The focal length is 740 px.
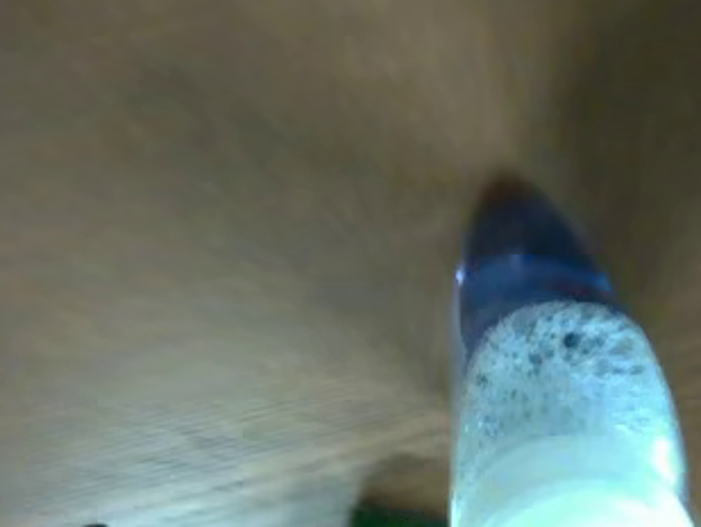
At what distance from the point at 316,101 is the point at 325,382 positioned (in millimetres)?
94

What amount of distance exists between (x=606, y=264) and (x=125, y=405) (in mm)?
172

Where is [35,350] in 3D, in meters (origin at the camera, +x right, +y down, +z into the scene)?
(-0.105, 0.030, 0.268)

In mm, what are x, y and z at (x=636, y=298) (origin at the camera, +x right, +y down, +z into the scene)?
(94, 11, 231)

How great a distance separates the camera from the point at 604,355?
0.444ft

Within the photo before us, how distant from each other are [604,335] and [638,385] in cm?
1.2

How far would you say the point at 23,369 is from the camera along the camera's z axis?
10.64 inches

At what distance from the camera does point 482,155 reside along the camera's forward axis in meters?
0.225

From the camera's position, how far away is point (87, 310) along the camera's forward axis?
260 millimetres

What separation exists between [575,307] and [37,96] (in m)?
0.178

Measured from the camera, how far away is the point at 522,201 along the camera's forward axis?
0.228 m

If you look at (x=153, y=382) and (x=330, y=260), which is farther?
(x=153, y=382)

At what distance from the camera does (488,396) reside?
140mm

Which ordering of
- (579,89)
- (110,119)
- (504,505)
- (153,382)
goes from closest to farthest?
(504,505) < (579,89) < (110,119) < (153,382)

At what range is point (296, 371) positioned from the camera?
0.256m

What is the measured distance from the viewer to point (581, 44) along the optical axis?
21.1 cm

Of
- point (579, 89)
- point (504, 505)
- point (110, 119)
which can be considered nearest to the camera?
point (504, 505)

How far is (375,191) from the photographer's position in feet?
0.766

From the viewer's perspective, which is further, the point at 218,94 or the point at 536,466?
the point at 218,94

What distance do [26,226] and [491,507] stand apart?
192mm

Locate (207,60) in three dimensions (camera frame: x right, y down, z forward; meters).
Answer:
(-0.041, -0.060, 0.229)

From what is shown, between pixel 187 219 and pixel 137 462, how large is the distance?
0.309 feet
